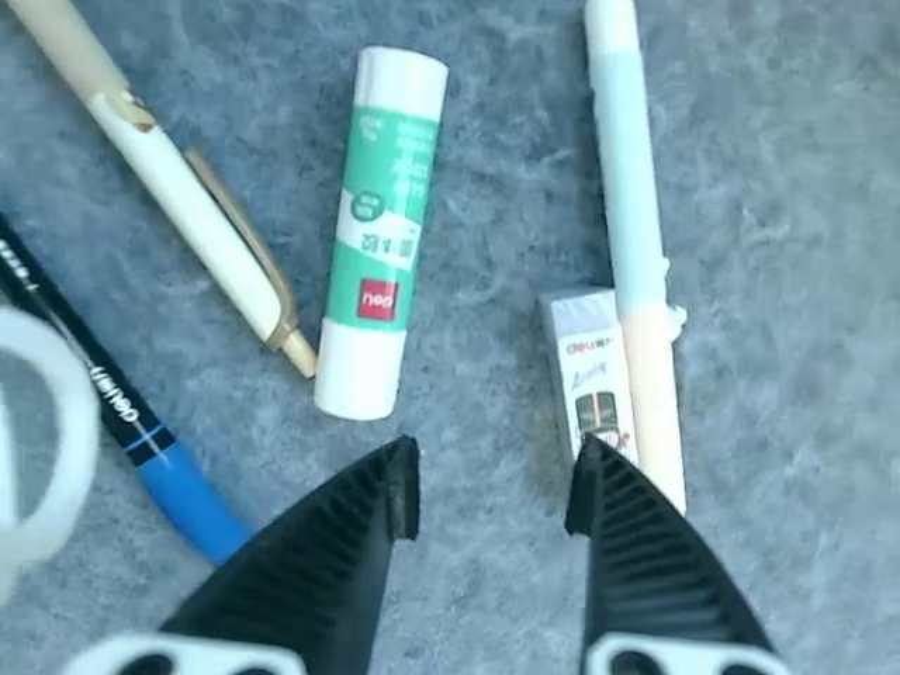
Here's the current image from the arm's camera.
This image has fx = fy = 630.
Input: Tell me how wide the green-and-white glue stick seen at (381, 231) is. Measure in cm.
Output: about 1.9 cm
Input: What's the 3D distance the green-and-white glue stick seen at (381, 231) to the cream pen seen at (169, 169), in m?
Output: about 0.051 m
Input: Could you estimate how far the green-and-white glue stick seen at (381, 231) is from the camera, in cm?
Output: about 13.8 cm
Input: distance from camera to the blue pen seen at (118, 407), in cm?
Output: about 15.4 cm
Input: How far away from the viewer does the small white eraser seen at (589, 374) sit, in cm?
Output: about 15.1 cm
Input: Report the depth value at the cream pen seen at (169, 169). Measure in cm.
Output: about 14.3 cm
